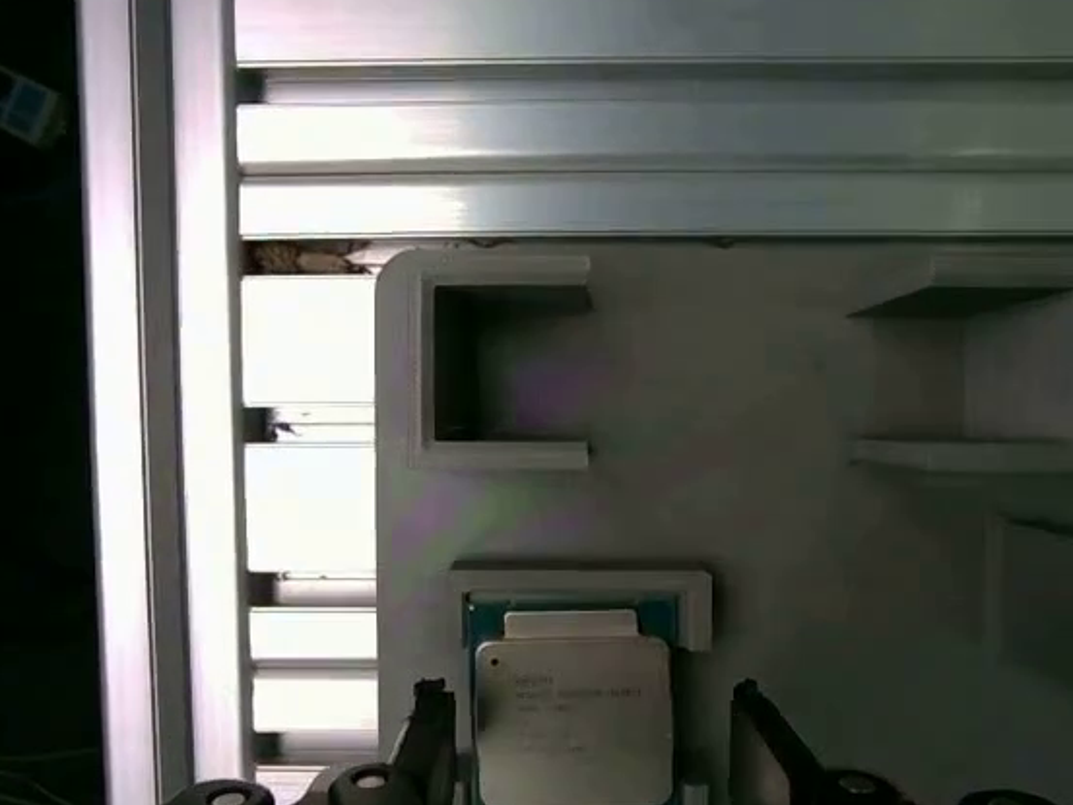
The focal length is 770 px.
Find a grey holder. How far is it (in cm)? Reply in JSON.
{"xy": [994, 344], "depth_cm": 16.3}
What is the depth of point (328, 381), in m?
0.183
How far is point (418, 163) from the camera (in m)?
0.181
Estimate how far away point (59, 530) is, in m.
1.013
